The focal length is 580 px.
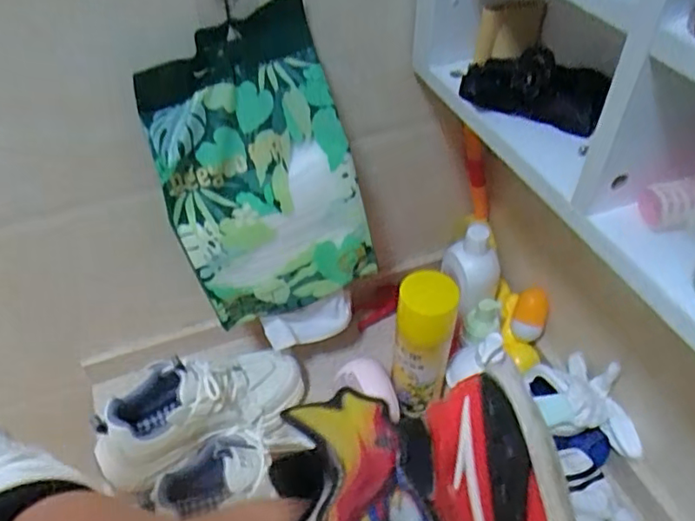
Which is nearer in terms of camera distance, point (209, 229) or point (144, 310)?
point (209, 229)

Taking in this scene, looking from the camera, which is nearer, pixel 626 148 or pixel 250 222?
pixel 626 148

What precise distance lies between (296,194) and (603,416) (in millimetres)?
422

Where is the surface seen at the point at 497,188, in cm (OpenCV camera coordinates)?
(19.1, -9.2, 76.1)

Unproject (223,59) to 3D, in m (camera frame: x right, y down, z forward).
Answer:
(-0.114, -0.185, 0.530)

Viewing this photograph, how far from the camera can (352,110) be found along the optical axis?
0.63 m

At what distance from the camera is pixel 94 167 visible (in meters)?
0.60

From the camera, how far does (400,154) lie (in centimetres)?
71.8

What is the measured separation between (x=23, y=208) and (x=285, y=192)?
28.7 cm

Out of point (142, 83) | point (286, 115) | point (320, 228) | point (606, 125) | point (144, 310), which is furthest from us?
point (144, 310)

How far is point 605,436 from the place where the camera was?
677 mm

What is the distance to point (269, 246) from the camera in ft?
2.05

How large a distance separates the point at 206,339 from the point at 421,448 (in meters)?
0.69

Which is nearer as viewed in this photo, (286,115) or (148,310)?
(286,115)

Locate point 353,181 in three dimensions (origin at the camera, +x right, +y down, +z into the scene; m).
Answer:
(0.005, -0.084, 0.614)

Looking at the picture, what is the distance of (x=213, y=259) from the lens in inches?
24.31

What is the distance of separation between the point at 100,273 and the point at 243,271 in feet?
0.68

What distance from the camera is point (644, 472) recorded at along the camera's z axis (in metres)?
0.66

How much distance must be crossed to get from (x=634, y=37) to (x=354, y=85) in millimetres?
300

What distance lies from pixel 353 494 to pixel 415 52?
536mm

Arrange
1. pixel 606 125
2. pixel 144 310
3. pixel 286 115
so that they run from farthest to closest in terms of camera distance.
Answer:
pixel 144 310 > pixel 286 115 > pixel 606 125

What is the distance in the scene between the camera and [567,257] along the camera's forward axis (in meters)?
0.70

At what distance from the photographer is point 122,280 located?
726 mm
